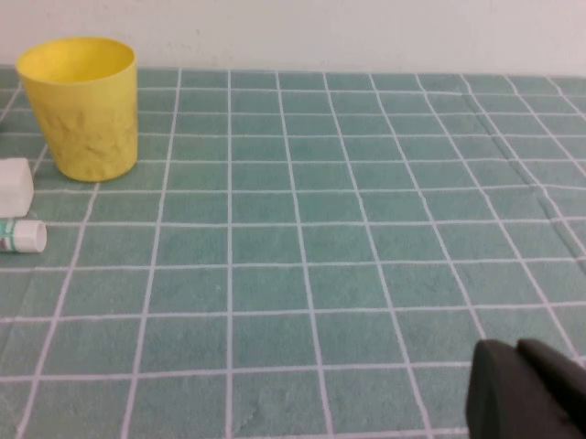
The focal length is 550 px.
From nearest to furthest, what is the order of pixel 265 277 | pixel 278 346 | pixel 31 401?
1. pixel 31 401
2. pixel 278 346
3. pixel 265 277

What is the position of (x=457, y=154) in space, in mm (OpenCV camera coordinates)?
(152, -65, 494)

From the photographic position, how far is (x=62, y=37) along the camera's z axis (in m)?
0.557

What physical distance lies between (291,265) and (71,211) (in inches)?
6.39

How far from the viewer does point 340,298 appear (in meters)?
0.348

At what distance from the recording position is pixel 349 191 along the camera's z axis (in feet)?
1.439

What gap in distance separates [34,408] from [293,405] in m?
0.129

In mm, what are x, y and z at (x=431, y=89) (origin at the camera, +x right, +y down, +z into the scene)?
(154, -147, 591)

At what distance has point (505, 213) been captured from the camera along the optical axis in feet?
1.414

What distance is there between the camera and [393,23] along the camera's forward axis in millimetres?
584

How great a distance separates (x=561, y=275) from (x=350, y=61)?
33.4cm

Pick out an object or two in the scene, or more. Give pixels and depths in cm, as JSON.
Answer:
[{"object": "yellow cup", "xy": [81, 109], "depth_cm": 36.9}]

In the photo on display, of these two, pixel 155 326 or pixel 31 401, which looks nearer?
pixel 31 401

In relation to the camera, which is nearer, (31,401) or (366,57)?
(31,401)

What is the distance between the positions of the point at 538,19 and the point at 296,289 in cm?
44.8

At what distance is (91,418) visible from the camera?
0.275 metres

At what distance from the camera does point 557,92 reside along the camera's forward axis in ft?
1.997

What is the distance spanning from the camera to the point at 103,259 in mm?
360
